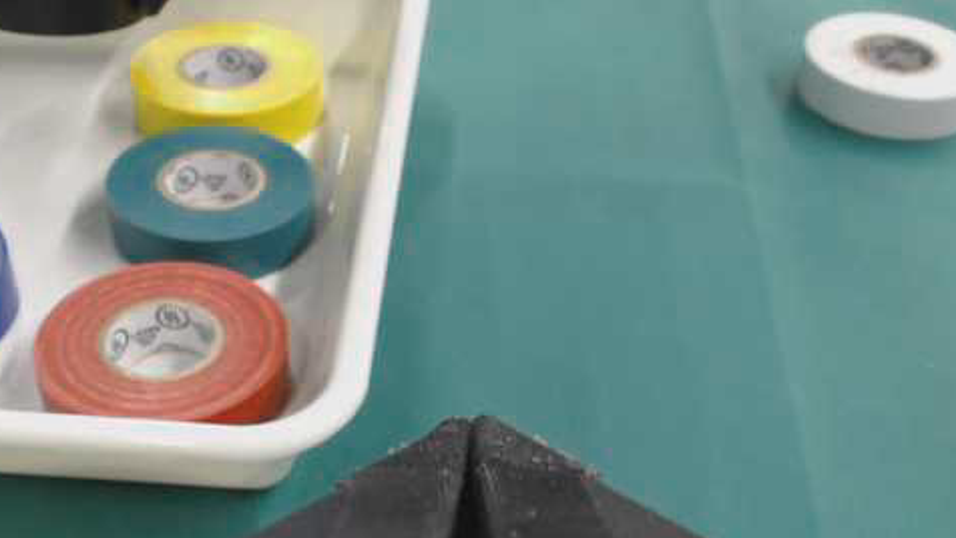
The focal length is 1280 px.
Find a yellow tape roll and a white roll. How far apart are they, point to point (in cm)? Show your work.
Yellow tape roll: at (254, 75), depth ≈ 46.2 cm
White roll: at (886, 75), depth ≈ 49.6 cm
Difference in the image plane ≈ 24.1 cm
Depth difference = 49.6 - 46.2 = 3.4 cm
Distance = sqrt(difference in the image plane^2 + depth difference^2) = sqrt(24.1^2 + 3.4^2) = 24.3 cm
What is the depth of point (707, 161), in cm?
47.9
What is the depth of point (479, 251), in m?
0.431
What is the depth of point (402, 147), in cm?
41.5
